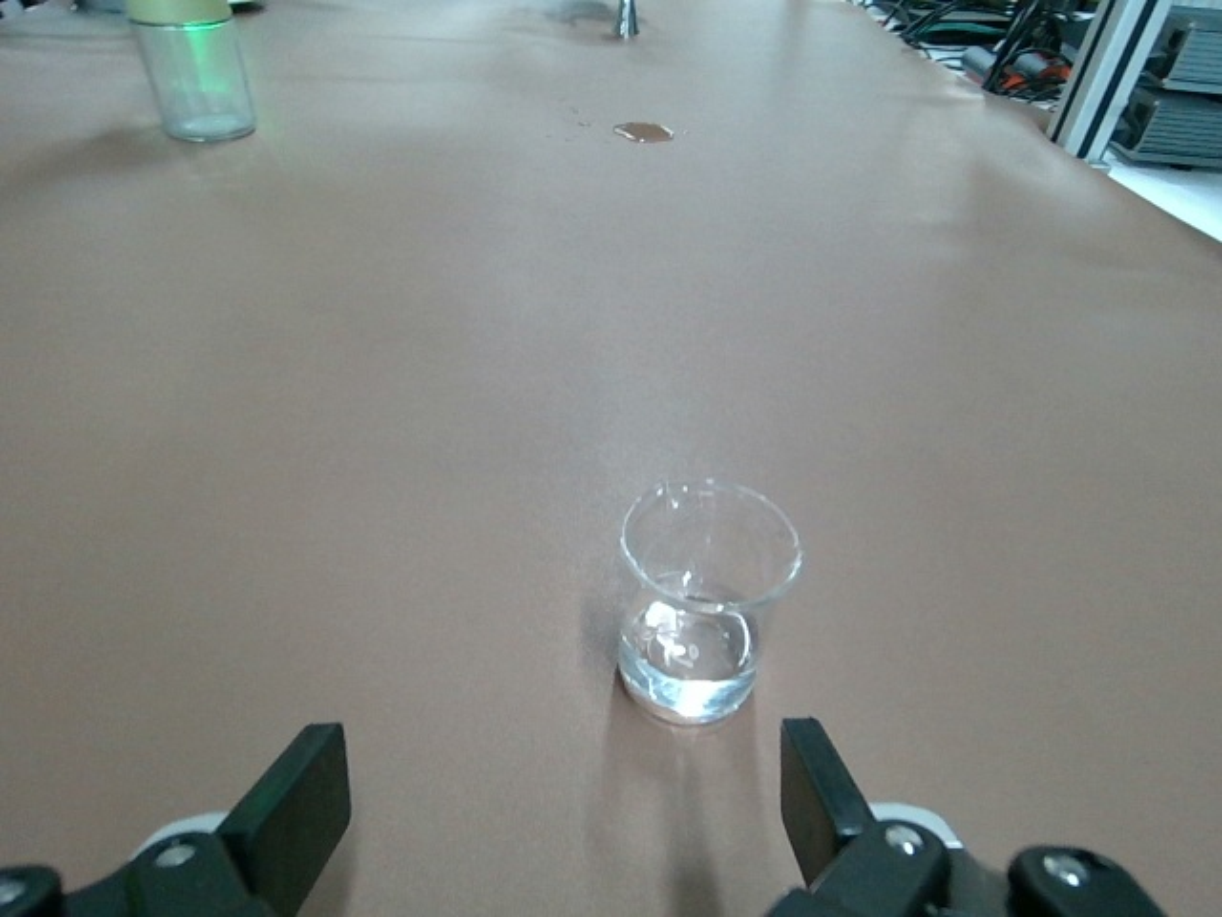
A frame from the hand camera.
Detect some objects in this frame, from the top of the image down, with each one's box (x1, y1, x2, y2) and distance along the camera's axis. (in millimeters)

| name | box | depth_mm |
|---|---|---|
| clear glass cup | [126, 0, 256, 141] | 563 |
| metal frame post | [1048, 0, 1172, 164] | 620 |
| gray metal box | [1111, 86, 1222, 166] | 700 |
| clear glass cup | [619, 480, 802, 724] | 249 |

